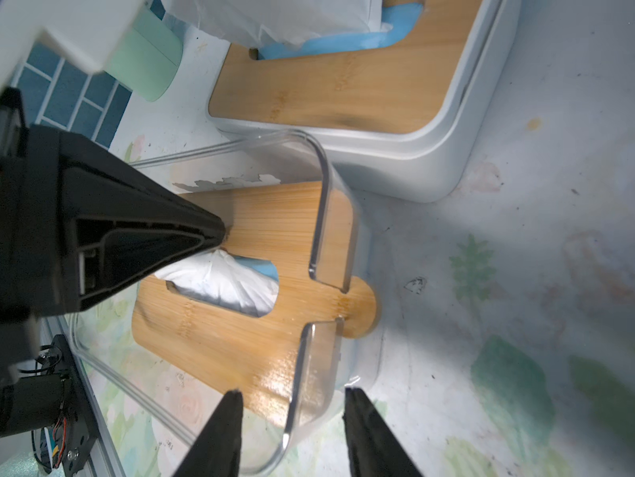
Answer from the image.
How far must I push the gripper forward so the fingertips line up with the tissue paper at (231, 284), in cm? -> ~7.0 centimeters
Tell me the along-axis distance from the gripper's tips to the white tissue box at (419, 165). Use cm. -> ~7.3 centimeters
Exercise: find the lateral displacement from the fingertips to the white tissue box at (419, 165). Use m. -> right 0.064 meters
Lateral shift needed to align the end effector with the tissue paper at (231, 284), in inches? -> left 1.3 inches
